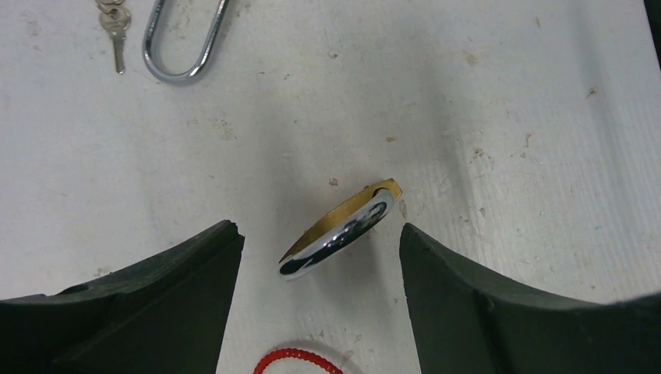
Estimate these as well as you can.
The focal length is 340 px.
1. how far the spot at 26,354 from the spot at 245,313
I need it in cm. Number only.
17.2
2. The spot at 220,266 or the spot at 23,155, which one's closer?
spot at 220,266
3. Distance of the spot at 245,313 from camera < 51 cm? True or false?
true
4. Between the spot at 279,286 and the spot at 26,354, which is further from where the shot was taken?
spot at 279,286
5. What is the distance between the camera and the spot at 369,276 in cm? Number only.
20.5
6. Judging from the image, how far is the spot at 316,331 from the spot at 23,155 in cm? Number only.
23.0
